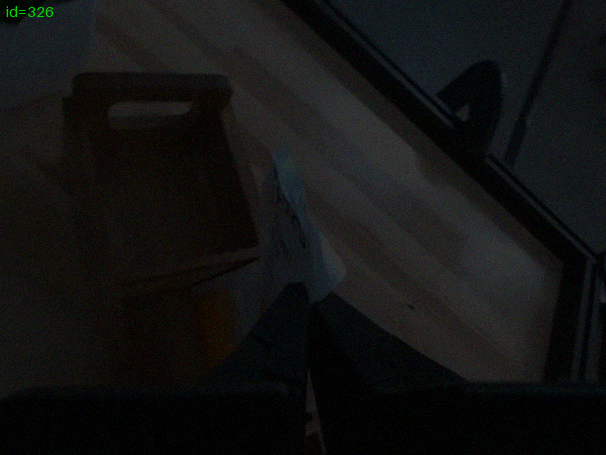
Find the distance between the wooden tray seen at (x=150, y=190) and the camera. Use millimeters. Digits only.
217

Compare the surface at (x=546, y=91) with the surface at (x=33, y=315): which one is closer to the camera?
surface at (x=33, y=315)

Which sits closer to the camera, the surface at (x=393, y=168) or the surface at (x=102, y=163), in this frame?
surface at (x=102, y=163)

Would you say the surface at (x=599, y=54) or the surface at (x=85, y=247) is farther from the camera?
surface at (x=599, y=54)

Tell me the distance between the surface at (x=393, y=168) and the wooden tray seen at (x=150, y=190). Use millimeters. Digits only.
181

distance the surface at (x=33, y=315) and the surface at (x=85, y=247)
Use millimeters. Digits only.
36

